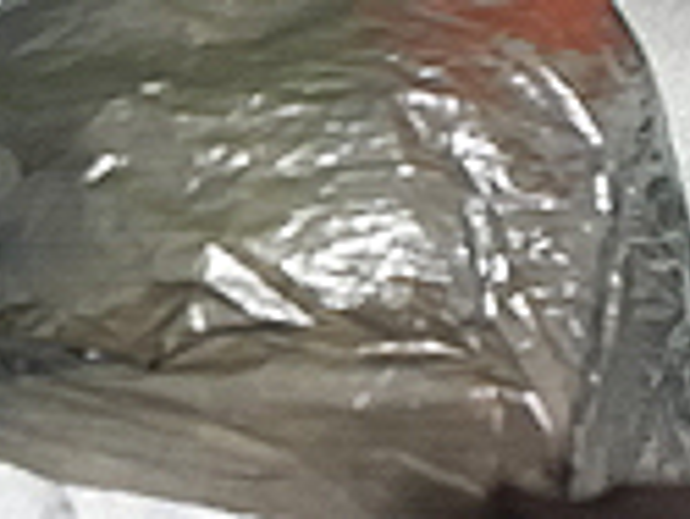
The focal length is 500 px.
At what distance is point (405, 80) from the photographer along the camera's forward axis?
5.50 inches

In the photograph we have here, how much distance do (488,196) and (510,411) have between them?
56 millimetres

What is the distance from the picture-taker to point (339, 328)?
12.7cm

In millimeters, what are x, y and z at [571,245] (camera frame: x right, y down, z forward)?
(61, -4, 135)

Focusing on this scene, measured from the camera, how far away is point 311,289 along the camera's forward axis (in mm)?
129

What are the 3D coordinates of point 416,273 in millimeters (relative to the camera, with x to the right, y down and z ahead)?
(18, 4, 128)

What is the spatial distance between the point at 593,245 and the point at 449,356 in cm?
5.1

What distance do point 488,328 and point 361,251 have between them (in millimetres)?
38

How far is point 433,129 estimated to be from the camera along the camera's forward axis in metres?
0.14

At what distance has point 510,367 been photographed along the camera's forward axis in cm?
12.6

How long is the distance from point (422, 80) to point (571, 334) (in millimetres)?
80

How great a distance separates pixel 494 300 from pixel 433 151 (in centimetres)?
4.3

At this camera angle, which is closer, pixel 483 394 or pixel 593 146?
pixel 483 394

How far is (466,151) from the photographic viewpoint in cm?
13.7

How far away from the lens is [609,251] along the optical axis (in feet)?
0.45

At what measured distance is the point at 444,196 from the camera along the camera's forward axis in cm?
13.4

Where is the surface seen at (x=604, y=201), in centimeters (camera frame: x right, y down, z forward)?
(7.3, -1.6, 14.1)

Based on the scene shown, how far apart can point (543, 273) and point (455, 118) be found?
48 millimetres

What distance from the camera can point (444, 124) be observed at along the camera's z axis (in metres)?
0.14
